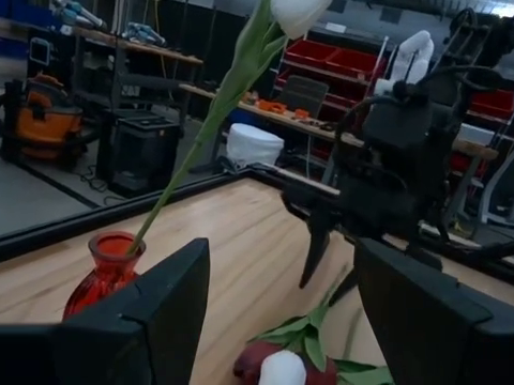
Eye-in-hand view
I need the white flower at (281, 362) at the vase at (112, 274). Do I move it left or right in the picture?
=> left
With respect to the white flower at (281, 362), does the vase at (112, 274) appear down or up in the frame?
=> up
